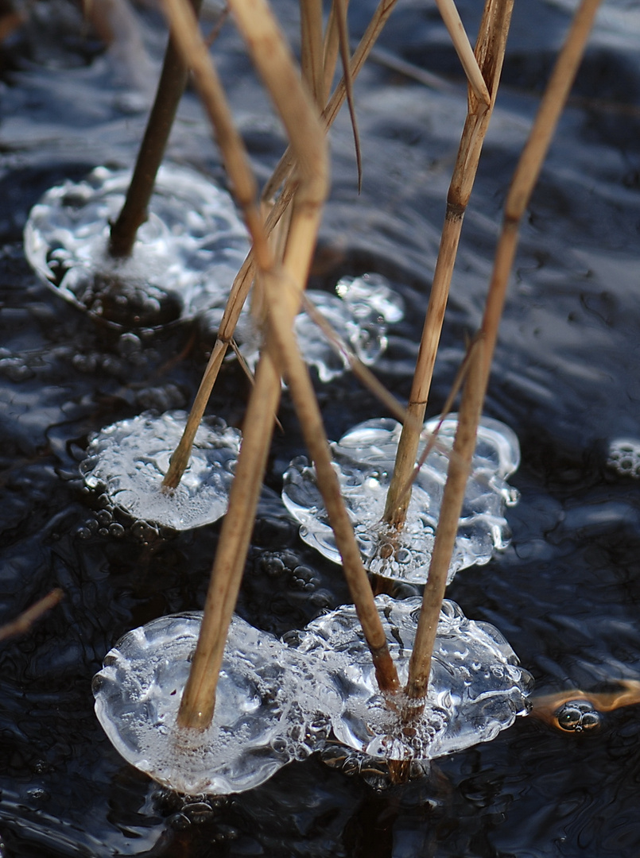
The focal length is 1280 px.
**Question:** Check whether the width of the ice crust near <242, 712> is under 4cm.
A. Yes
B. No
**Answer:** B. No

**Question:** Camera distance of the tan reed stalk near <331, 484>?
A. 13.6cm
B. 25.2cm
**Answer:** B. 25.2cm

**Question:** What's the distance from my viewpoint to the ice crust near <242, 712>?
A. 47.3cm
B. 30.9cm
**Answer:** B. 30.9cm

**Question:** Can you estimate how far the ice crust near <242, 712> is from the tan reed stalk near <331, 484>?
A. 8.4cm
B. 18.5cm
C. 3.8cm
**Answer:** A. 8.4cm

